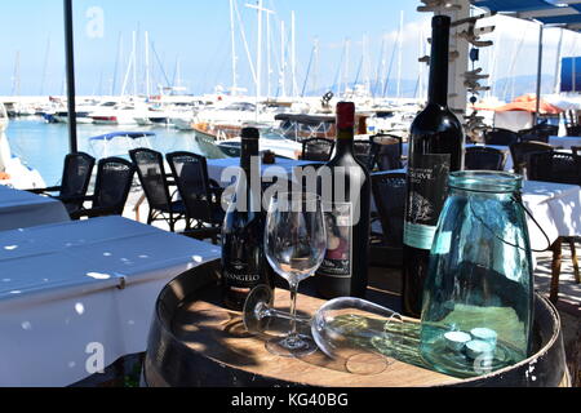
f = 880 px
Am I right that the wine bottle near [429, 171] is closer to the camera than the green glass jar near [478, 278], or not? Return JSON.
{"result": false}

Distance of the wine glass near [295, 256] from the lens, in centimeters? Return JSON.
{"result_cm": 131.4}

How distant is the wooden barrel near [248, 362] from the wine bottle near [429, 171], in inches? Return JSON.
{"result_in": 16.0}

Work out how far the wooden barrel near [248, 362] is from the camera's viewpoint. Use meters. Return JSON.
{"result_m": 1.187}

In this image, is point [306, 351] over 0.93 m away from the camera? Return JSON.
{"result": true}

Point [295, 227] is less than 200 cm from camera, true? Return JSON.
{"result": true}

